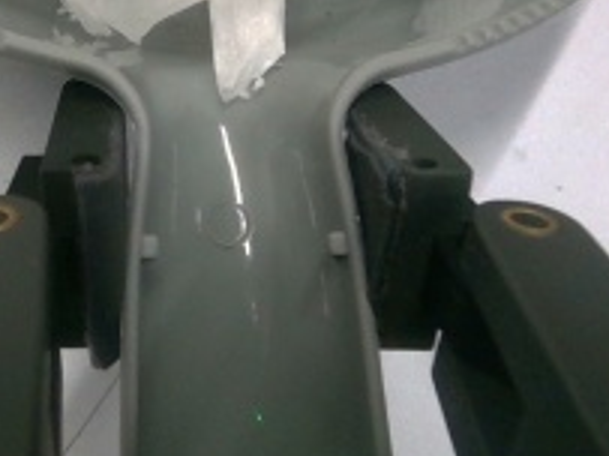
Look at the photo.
Input: Which is nearer to us in this shot, pixel (529, 112) or pixel (466, 331)?
Output: pixel (466, 331)
Input: Pixel (466, 391) is how far from pixel (43, 334) (centimeters)? Round it.
Output: about 5 cm
Input: How far is pixel (466, 391) from me, looking through this camera (centimeters)? Round it.
Output: about 8 cm
Input: How long would a straight line from pixel (232, 307) to pixel (466, 331) be (centimeters)? Round it.
Output: about 3 cm
